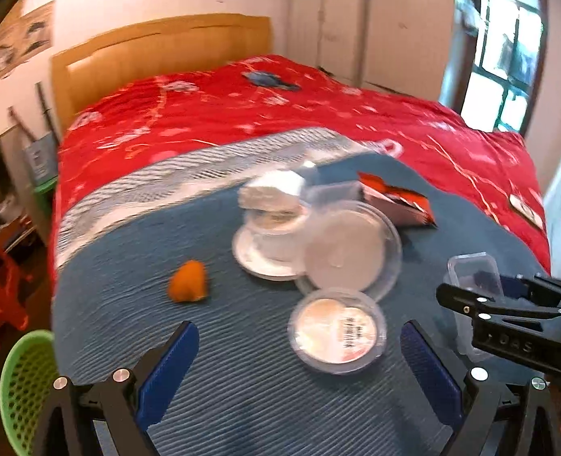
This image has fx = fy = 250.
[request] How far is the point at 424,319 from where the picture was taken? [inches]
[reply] Around 7.3 inches.
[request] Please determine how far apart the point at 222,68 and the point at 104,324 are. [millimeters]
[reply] About 1702 millimeters, straight-line.
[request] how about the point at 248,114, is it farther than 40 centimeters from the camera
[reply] yes
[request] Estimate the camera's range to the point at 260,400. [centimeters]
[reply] Estimated at 14.5 centimeters.
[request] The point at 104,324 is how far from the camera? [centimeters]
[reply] Maybe 19.0 centimeters.
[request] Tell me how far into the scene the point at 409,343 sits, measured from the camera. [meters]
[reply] I'd estimate 0.089 meters.
